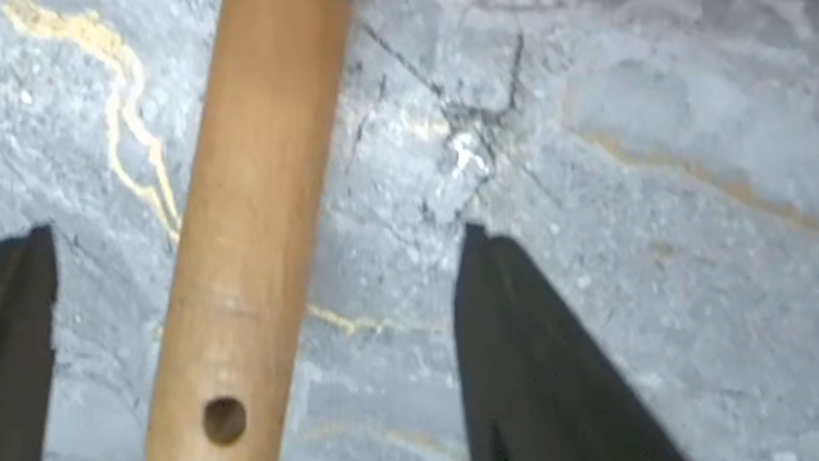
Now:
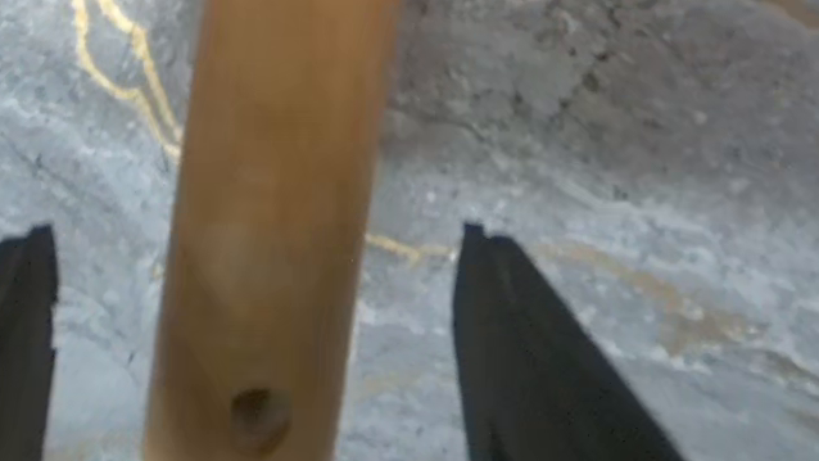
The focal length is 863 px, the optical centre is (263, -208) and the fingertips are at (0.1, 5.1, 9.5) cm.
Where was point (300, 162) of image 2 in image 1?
[261, 238]
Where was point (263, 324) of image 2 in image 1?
[231, 351]
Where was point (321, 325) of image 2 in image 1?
[274, 358]
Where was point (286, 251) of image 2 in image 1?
[249, 301]
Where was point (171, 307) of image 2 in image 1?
[171, 342]
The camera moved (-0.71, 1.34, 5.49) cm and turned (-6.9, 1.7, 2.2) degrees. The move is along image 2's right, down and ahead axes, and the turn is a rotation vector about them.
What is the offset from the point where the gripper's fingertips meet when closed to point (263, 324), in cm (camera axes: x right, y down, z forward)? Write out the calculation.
In image 1: (231, 351)
Lens distortion: small, but non-square pixels can throw off triangulation
Depth ~ 9.6 cm
Right of the camera ~ 0.0 cm
Down from the camera ~ 5.5 cm
Offset = (right, down, depth) - fingertips = (0.0, 5.5, 9.6) - (0.1, 5.1, 9.5) = (-0.1, 0.4, 0.1) cm
Would the fingertips close on that exact spot? yes
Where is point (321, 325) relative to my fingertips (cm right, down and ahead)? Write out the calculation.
In image 1: (274, 358)
Lens distortion: small, but non-square pixels can throw off triangulation
Depth ~ 9.8 cm
Right of the camera ~ 0.7 cm
Down from the camera ~ 5.6 cm
Offset = (right, down, depth) - fingertips = (0.7, 5.6, 9.8) - (0.1, 5.1, 9.5) = (0.6, 0.5, 0.3) cm
Would the fingertips close on that exact spot? yes
